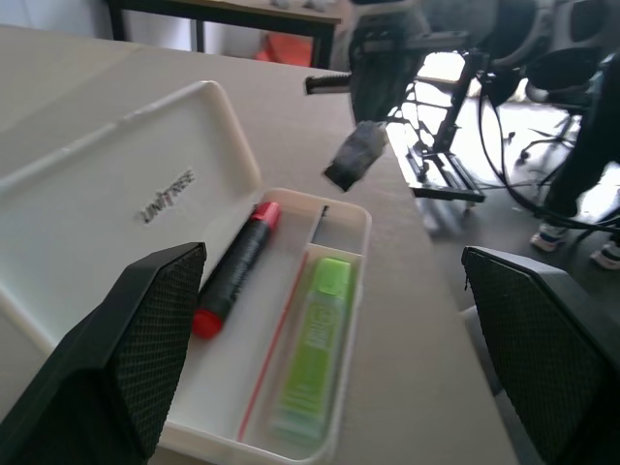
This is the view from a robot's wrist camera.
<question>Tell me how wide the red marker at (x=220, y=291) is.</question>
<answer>To grasp the red marker at (x=220, y=291), the gripper must open about 1.9 centimeters.</answer>
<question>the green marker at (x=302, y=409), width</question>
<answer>The breadth of the green marker at (x=302, y=409) is about 2.1 centimeters.</answer>
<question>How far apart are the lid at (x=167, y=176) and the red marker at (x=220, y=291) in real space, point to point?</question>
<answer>distance from the lid at (x=167, y=176) to the red marker at (x=220, y=291) is roughly 7.1 centimeters</answer>
